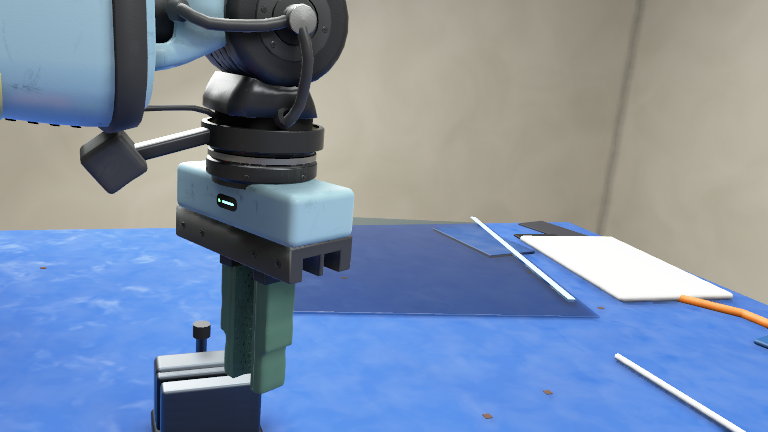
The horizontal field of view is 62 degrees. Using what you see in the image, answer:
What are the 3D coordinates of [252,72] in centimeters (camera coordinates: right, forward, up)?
(-6.7, 32.9, 7.4)

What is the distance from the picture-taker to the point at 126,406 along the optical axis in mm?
601

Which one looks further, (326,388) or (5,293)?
(5,293)

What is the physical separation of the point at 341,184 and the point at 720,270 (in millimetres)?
1825

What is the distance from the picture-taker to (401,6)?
2962 millimetres

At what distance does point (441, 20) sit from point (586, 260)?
7.003ft

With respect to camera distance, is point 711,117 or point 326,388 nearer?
point 326,388

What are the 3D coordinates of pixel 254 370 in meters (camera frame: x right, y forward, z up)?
(-0.078, 0.389, -0.094)

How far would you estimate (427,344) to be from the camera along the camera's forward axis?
0.792m

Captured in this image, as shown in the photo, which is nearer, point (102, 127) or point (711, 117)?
point (102, 127)

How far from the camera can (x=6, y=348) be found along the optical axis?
2.257ft

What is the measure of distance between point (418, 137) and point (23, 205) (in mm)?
1756

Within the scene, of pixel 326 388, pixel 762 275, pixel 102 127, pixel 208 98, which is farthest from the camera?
pixel 762 275

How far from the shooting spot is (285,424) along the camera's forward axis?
59.6 cm

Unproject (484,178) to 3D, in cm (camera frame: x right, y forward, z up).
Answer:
(52.7, 336.6, 19.7)

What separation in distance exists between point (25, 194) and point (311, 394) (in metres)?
2.377

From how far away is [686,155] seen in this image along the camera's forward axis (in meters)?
3.177

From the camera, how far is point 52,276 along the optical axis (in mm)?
899

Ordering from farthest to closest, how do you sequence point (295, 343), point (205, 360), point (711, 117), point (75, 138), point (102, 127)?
point (711, 117) > point (75, 138) > point (295, 343) > point (205, 360) > point (102, 127)

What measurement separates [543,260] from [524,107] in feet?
7.517

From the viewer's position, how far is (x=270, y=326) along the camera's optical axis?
0.378 meters

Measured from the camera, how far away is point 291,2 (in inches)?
12.78

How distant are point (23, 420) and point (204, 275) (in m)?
0.405
